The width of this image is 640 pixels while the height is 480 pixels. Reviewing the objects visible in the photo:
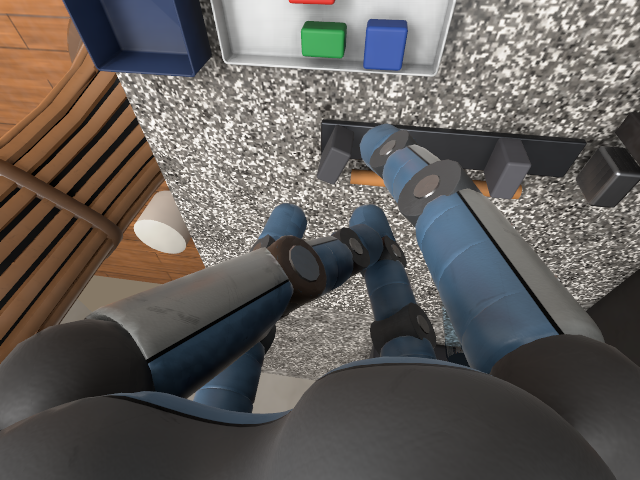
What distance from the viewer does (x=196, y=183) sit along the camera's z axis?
623mm

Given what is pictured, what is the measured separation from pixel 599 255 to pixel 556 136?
0.301 m

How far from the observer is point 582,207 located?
1.760 ft

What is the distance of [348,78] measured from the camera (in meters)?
0.436

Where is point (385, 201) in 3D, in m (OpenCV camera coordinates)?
(0.116, -0.068, 0.588)

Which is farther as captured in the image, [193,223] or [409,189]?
[193,223]

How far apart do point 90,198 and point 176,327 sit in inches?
41.98

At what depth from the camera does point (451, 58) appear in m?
0.400

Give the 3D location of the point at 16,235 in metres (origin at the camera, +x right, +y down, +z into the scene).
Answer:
(-0.695, -0.010, 0.762)

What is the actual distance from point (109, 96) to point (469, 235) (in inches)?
47.71

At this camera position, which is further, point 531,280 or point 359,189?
point 359,189

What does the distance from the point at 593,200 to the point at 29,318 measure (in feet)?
3.486

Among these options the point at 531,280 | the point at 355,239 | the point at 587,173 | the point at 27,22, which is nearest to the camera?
the point at 531,280

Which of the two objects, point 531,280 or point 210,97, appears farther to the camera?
point 210,97

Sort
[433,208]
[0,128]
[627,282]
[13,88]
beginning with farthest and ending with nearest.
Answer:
[0,128], [13,88], [627,282], [433,208]

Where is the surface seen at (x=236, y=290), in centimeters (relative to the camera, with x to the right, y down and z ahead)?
(-1.9, 1.2, 7.7)

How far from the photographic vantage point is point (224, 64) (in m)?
0.445

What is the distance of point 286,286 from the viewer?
3.57 inches

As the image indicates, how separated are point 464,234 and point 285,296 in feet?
0.156

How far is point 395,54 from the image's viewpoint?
0.374 metres

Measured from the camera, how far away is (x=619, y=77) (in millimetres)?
389

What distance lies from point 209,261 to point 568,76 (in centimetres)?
75.3

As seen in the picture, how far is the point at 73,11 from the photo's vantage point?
37.0 cm
